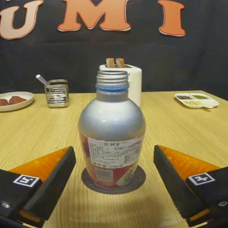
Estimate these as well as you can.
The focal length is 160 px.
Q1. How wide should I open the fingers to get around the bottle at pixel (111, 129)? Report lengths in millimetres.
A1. It's about 68 mm across.

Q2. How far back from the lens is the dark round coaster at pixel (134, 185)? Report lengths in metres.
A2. It's 0.193 m away.

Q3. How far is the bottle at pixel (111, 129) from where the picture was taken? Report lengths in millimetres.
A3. About 140 mm.

